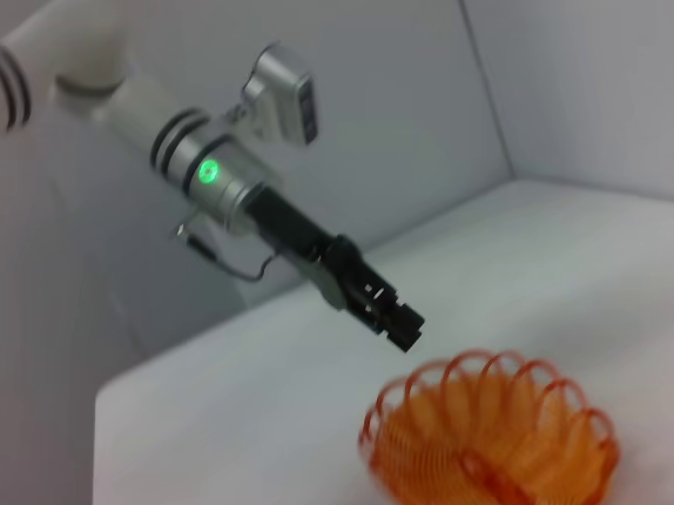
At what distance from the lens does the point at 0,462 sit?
1228 mm

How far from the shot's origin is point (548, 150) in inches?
33.90

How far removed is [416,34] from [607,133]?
275 millimetres

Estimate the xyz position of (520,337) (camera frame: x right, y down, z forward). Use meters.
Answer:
(0.146, 0.068, 0.565)

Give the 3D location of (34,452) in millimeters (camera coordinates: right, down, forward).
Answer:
(-520, 345, 1241)

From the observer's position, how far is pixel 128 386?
816mm

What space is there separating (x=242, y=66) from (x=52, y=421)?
751 mm

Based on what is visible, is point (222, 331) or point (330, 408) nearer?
point (330, 408)

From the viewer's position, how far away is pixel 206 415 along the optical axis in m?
0.667

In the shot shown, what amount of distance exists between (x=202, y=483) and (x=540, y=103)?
0.565 meters

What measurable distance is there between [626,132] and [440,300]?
9.95 inches

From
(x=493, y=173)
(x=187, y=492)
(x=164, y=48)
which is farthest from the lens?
(x=493, y=173)

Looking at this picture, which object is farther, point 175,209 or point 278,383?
point 175,209

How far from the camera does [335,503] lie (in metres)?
0.468

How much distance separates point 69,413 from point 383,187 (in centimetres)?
71.3

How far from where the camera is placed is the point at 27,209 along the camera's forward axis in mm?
1151

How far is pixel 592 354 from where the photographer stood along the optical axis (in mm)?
505

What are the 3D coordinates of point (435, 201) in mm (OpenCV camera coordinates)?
(131, -68, 944)

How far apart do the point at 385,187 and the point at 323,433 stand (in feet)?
1.436

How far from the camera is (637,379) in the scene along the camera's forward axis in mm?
459

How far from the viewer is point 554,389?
41.9 cm

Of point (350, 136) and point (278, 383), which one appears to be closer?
point (278, 383)

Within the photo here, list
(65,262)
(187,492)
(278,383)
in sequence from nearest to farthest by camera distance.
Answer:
(187,492) < (278,383) < (65,262)
